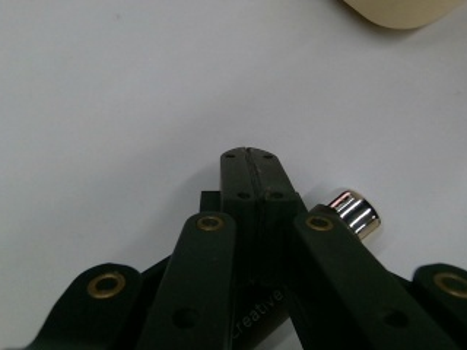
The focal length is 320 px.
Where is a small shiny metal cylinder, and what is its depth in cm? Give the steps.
Pixel: (355, 213)
Opposite edges: (340, 194), (373, 230)
Size in pixels = √((373 − 340)² + (230 − 194)²) = 49 px
Real size ≈ 1.5 cm
Depth = focal length × real size / size in pixels = 320 × 1.5 / 49 = 9.8 cm
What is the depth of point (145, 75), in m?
0.134
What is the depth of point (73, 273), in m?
0.107
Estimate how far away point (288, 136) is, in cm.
12.0
